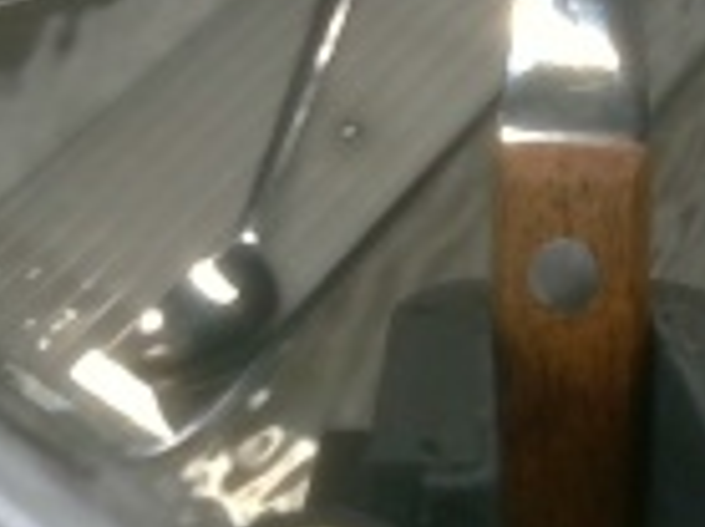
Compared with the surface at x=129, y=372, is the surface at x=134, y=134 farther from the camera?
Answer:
yes
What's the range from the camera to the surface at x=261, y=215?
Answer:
approximately 0.314 meters
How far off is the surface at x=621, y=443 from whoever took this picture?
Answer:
approximately 0.089 meters
